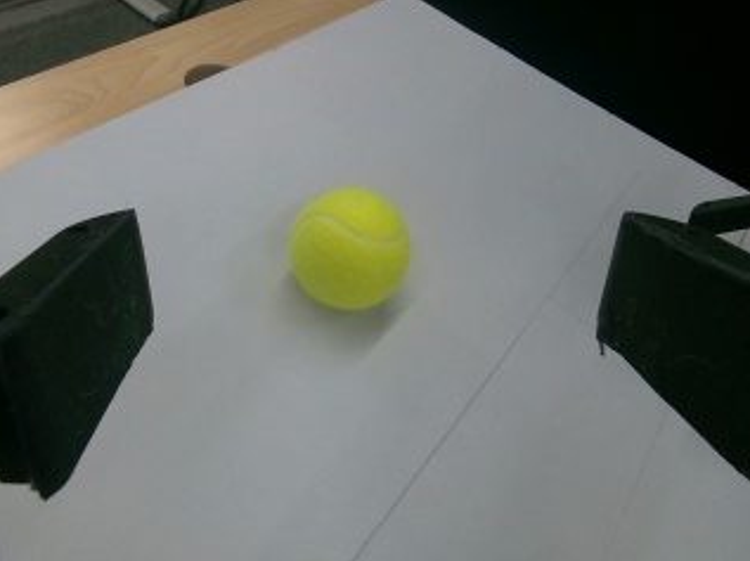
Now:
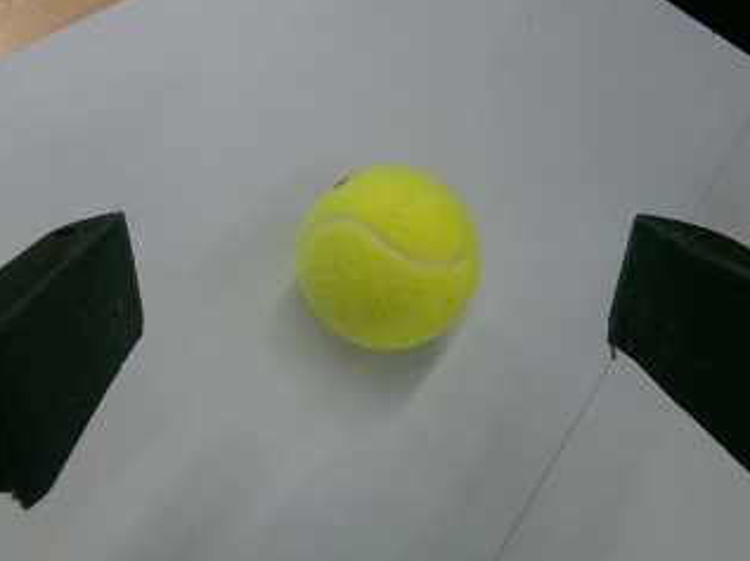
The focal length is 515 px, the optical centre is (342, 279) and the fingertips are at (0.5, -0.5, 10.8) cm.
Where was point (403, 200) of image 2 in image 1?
[355, 201]
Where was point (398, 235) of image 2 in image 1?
[352, 222]
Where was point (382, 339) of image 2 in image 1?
[344, 297]
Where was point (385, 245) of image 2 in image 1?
[343, 228]
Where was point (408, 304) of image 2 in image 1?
[358, 266]
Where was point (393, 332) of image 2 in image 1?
[351, 289]
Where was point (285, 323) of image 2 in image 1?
[280, 299]
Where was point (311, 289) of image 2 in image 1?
[297, 265]
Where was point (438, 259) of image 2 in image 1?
[378, 237]
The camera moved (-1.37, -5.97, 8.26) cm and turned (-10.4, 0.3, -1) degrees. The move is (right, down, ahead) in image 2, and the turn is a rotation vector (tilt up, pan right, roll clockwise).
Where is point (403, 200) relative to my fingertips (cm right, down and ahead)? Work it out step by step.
In image 1: (355, 201)
Lens distortion: small
With the camera's turn undone = (355, 201) rotated by (10.4, -0.3, 1) degrees = (355, 102)
Shift in y = 102 - 200 = -98 px
Pixels from centre = 102 - 279 = -177 px
Depth = (focal length × move down - pixels from centre × move ahead) / shift = (515 × (-5.97) - (-177) × 8.26) / (-98) = (-3074.55 - (-1462.02)) / (-98) = -1612.53 / (-98) = 16.5 cm
Right of the camera = (x - centre x) × depth / focal length = (403 - 342) × 16.5 / 515 = 2.0 cm
Down from the camera = (y - centre y) × depth / focal length = (200 - 279) × 16.5 / 515 = -2.5 cm
From the fingertips = (right, down, depth) - fingertips = (2.0, -2.5, 16.5) - (0.5, -0.5, 10.8) = (1.5, -2.0, 5.7) cm
Between the fingers? no
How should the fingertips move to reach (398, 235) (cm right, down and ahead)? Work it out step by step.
In image 1: (352, 222)
Lens distortion: small
With the camera's turn undone = (352, 222) rotated by (10.4, -0.3, 1) degrees = (351, 125)
Shift in y = 125 - 235 = -110 px
Pixels from centre = 125 - 279 = -154 px
Depth = (focal length × move down - pixels from centre × move ahead) / shift = (515 × (-5.97) - (-154) × 8.26) / (-110) = (-3074.55 - (-1272.04)) / (-110) = -1802.51 / (-110) = 16.4 cm
Right of the camera = (x - centre x) × depth / focal length = (398 - 342) × 16.4 / 515 = 1.8 cm
Down from the camera = (y - centre y) × depth / focal length = (235 - 279) × 16.4 / 515 = -1.4 cm
From the fingertips = (right, down, depth) - fingertips = (1.8, -1.4, 16.4) - (0.5, -0.5, 10.8) = (1.3, -0.9, 5.6) cm
Between the fingers? no
